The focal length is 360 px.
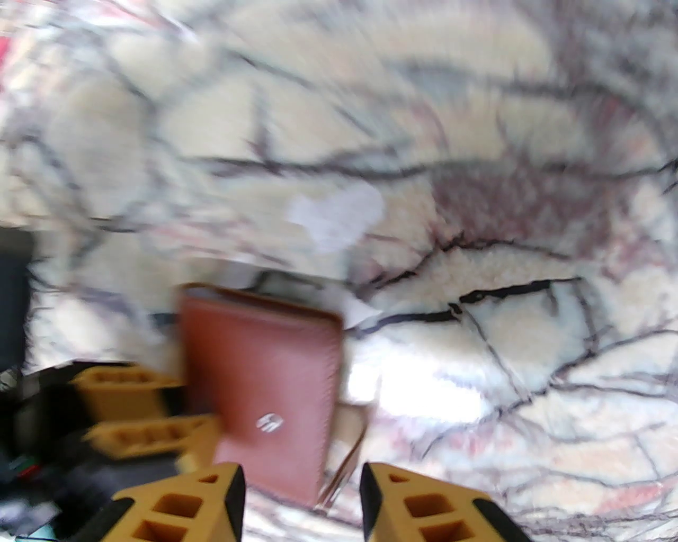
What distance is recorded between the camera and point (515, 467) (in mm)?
120

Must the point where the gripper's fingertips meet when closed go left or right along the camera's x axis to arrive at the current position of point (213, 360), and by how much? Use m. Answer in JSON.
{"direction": "left", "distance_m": 0.043}

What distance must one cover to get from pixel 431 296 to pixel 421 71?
82 mm

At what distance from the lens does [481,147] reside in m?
0.104

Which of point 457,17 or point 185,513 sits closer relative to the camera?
point 185,513

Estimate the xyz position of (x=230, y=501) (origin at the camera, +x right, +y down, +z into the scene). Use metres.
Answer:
(-0.018, 0.054, 0.069)

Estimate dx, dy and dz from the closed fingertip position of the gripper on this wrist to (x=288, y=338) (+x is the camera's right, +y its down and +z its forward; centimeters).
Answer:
(-0.9, -2.5, 4.2)

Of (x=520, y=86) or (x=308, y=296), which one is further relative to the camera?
(x=308, y=296)

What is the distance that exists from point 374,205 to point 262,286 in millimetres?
57

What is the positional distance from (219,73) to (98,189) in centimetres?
10.0

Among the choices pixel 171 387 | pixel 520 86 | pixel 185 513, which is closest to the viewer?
pixel 185 513

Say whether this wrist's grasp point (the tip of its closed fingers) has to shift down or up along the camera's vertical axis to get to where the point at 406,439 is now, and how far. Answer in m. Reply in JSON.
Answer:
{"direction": "down", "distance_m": 0.023}

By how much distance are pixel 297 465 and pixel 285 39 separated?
0.184 metres

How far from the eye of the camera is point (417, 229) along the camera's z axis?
119 millimetres

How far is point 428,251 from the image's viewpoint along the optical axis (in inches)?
4.68

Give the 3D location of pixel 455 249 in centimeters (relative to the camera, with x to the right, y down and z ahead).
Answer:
(5.2, -0.8, 11.5)

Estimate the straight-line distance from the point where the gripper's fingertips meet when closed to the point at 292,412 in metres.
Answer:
0.050

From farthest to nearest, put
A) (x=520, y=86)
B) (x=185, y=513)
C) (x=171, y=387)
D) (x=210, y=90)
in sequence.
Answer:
(x=171, y=387) → (x=210, y=90) → (x=520, y=86) → (x=185, y=513)

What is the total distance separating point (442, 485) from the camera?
0.215ft

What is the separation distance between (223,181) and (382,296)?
0.079 metres

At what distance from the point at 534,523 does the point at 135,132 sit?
0.985 feet

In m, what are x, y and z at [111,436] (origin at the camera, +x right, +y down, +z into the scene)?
(-0.076, 0.063, 0.111)

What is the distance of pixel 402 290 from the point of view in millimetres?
125

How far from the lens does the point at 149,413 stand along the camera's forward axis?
0.515 ft

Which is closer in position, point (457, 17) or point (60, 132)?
point (457, 17)

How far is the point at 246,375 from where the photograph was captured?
14.3 centimetres

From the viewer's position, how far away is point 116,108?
159mm
